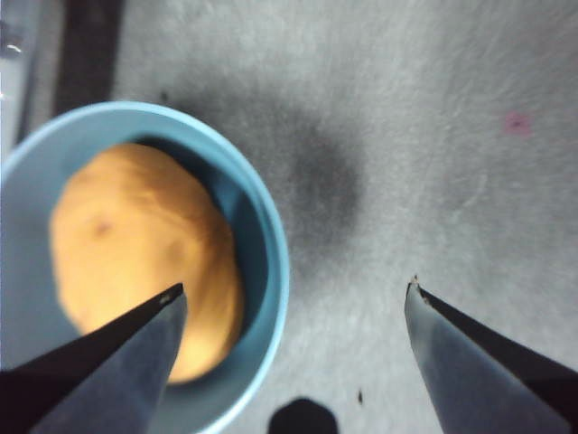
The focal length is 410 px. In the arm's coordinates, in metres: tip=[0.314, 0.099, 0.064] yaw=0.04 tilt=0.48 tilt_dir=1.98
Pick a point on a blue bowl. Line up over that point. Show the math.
Blue bowl: at (200, 406)
Spot straight below the gripper: (316, 281)
Offset right in the image ≈ -0.038 m
Offset up in the image ≈ -0.044 m
Image right, in the arm's axes = (cos(yaw), sin(yaw)) = (cos(0.04), sin(0.04)) = (0.999, 0.040)
Image up, in the arm's axes = (-sin(yaw), cos(yaw)) = (-0.040, 0.999)
Move = offset right * image right + offset up * image up = -0.038 * (0.999, 0.040) + (-0.044) * (-0.040, 0.999) = (-0.036, -0.045) m
Target = tip + move = (0.314, 0.099) + (-0.036, -0.045) = (0.278, 0.054) m
Length of the move = sqrt((-0.036)^2 + (-0.045)^2) = 0.058 m
Lined up to begin with (within 0.02 m)? 0.058 >= 0.02, so no
